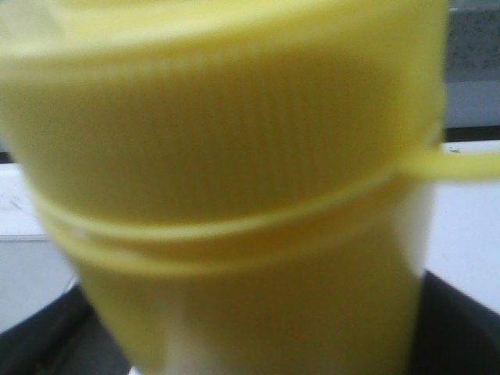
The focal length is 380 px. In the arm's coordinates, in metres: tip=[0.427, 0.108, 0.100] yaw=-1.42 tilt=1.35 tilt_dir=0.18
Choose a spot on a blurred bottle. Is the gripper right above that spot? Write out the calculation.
Blurred bottle: pixel (234, 156)
Going straight down, the gripper lands at: (257, 284)
Error right in the picture ≈ -0.011 m
Error up in the picture ≈ 0.090 m
Picture right, in the arm's axes = (cos(yaw), sin(yaw)) = (cos(-1.42), sin(-1.42)) = (0.150, -0.989)
Picture up, in the arm's axes = (-sin(yaw), cos(yaw)) = (0.989, 0.150)
Move = error right * picture right + error up * picture up = -0.011 * (0.150, -0.989) + 0.090 * (0.989, 0.150) = (0.087, 0.024) m
Target = tip + move = (0.427, 0.108) + (0.087, 0.024) = (0.514, 0.132) m
Distance to move = sqrt(0.087^2 + 0.024^2) = 0.090 m
Lined up (within 0.02 m)? 0.090 >= 0.02, so no
